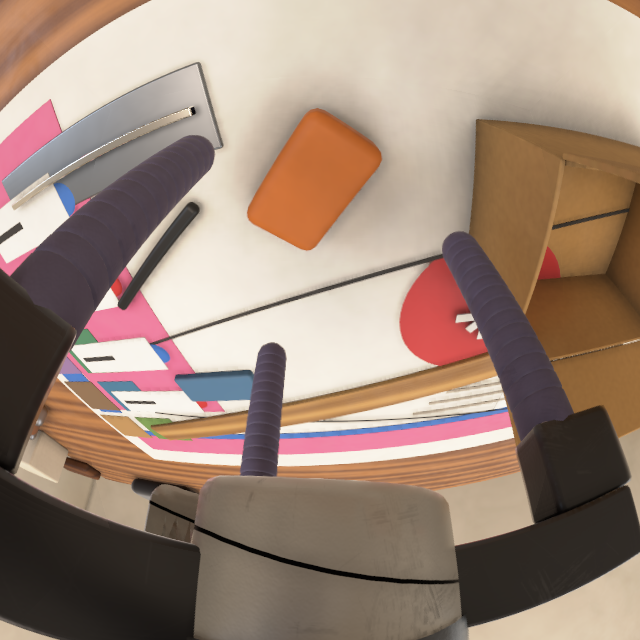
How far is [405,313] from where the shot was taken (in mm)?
264

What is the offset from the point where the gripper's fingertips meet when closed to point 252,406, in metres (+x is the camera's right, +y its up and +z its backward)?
(-0.029, -0.071, -0.007)

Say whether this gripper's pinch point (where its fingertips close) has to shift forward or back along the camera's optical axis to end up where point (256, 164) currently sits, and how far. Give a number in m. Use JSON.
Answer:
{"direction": "forward", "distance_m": 0.039}

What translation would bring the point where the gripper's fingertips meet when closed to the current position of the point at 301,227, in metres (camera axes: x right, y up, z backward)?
(-0.007, 0.026, -0.040)

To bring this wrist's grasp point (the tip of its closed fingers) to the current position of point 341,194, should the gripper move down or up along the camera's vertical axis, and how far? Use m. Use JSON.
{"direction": "up", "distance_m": 0.041}

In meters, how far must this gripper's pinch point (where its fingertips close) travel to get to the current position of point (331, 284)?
0.109

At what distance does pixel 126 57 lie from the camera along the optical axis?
0.116 meters

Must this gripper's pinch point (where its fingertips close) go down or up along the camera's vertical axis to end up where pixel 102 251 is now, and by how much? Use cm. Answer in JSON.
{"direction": "down", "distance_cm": 1.7}

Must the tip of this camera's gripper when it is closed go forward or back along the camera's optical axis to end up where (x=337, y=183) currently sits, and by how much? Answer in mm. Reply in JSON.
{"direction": "forward", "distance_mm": 21}

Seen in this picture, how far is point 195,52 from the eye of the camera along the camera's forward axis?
12.2 cm

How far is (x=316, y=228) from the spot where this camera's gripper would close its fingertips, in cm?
4.8

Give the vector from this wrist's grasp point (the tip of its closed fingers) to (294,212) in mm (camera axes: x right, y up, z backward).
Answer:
(-11, 33, -33)

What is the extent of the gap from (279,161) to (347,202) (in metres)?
0.045

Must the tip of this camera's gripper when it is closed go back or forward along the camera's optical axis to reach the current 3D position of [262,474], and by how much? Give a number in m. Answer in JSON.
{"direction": "back", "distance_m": 0.018}

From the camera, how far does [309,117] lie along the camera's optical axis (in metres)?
0.135

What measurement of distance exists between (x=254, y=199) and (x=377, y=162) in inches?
2.88

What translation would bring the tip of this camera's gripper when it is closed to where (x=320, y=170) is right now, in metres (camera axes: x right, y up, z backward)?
(0.004, 0.051, -0.015)

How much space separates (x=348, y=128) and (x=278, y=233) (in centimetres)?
7.5

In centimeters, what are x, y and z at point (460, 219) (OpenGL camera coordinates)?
(10.2, 7.3, -20.1)

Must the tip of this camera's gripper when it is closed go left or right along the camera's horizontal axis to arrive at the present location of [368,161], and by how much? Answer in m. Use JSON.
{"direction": "right", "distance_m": 0.030}
